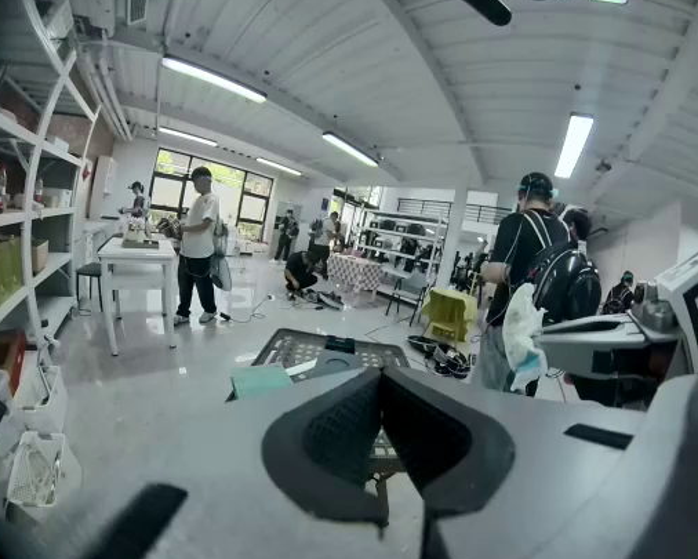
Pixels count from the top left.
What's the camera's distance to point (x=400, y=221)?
14.1 feet
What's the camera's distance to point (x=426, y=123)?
7.4 feet
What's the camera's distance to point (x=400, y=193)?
17.6 feet
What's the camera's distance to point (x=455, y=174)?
11.6 feet
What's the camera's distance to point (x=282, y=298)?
10.9 feet
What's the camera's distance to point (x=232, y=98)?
7.7 feet
